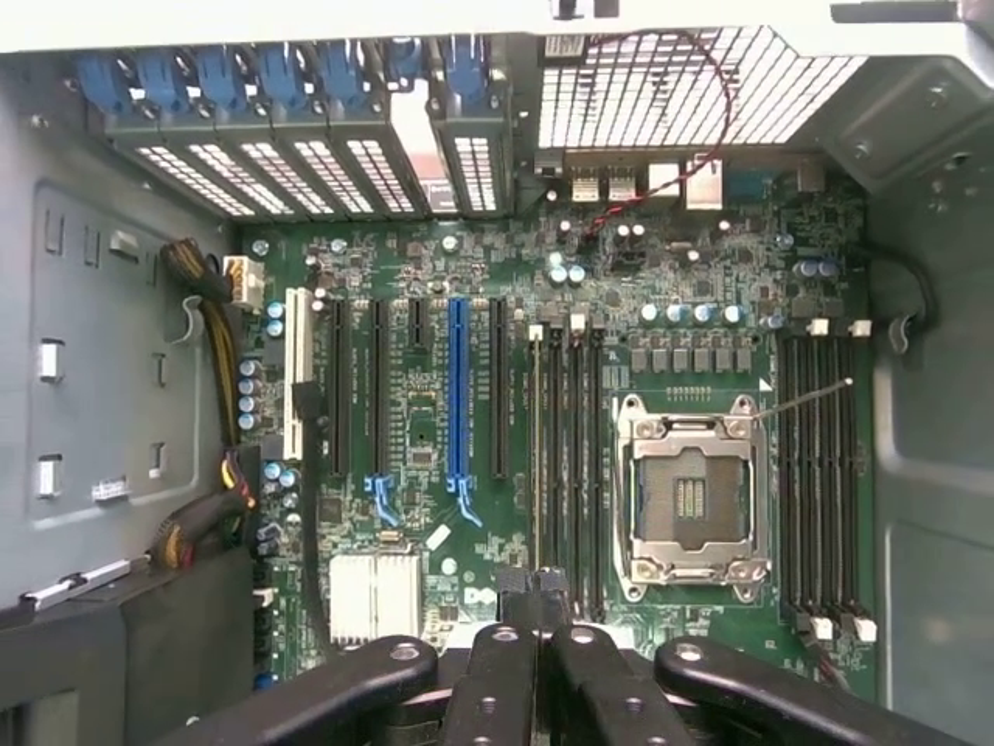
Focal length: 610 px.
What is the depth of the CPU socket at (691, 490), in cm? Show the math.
True size ≈ 8.2 cm
Edge pixels: (691, 415), (691, 583)
Size in pixels = 583 - 415 = 168 px
Depth = focal length × true size / size in pixels = 610 × 8.2 / 168 = 29.8 cm
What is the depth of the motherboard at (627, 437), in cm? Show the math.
True size ≈ 30.9 cm
Edge pixels: (260, 445), (870, 433)
Size in pixels = √((870 - 260)² + (445 - 433)²) = 610 px
Depth = focal length × true size / size in pixels = 610 × 30.9 / 610 = 30.9 cm
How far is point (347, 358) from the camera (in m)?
0.31
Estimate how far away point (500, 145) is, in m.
0.23
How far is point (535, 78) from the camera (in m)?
0.22
